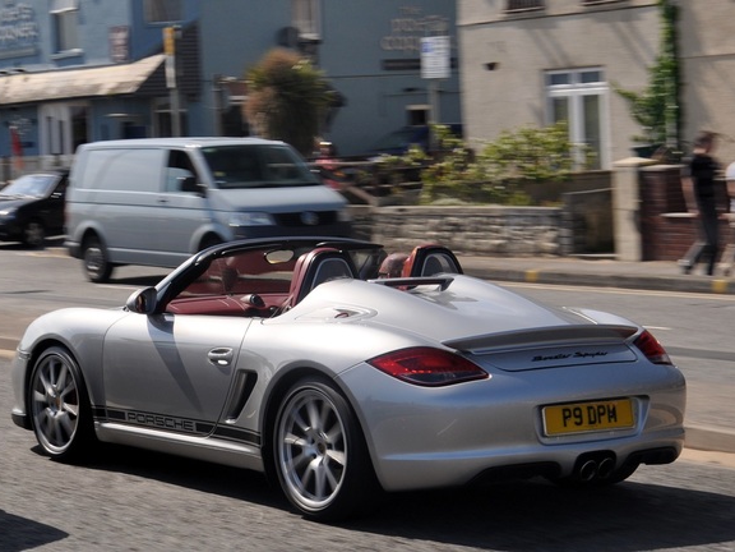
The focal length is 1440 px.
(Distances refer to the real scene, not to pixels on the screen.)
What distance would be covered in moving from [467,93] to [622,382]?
22.8 meters

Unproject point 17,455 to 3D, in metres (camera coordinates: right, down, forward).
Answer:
(-1.93, 0.99, 7.96)

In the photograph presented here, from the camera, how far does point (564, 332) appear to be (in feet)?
20.2

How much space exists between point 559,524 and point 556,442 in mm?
448

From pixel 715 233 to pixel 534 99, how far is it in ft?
33.4

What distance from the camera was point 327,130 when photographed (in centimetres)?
3813

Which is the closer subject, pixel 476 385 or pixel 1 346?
pixel 476 385

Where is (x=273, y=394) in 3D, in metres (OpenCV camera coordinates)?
(-0.41, 0.52, 6.32)

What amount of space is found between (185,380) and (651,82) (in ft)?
62.4

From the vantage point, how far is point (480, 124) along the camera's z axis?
28434 mm

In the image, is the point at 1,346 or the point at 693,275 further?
the point at 693,275

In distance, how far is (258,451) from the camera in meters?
6.43

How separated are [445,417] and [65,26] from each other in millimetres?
35970

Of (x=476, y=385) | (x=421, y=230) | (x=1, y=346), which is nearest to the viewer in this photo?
(x=476, y=385)

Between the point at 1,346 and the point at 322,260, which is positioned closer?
the point at 322,260

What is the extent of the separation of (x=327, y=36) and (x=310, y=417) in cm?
3339

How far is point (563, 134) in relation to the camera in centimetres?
2306

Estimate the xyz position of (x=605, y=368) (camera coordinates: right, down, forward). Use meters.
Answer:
(1.01, 0.39, 6.09)

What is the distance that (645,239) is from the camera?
66.1 feet

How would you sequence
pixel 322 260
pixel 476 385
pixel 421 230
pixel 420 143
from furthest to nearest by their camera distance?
1. pixel 420 143
2. pixel 421 230
3. pixel 322 260
4. pixel 476 385

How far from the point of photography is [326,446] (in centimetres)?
609

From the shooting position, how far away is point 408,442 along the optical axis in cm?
578

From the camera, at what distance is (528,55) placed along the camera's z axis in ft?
90.0
